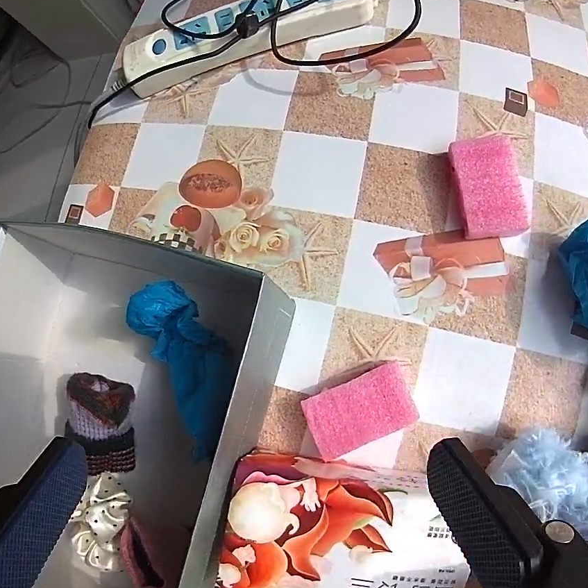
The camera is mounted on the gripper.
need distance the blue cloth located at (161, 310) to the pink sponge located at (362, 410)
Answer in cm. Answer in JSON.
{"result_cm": 13.9}
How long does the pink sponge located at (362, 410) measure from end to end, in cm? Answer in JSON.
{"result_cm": 6.7}
